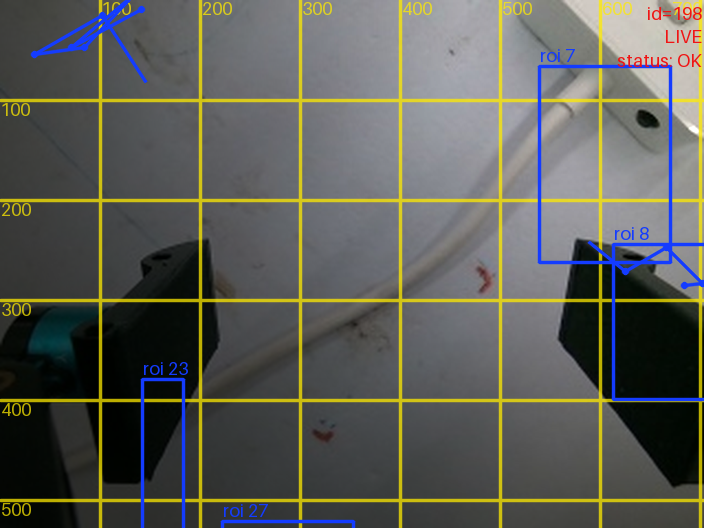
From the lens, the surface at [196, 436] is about 209 millimetres away.
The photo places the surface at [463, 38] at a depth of 191 millimetres.
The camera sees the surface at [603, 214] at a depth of 194 millimetres.
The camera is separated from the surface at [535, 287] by 197 millimetres.
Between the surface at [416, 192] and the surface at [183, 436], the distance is 147 millimetres.
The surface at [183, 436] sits 209 millimetres from the camera.
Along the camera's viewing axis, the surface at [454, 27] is 192 millimetres out.
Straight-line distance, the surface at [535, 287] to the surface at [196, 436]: 159 millimetres.
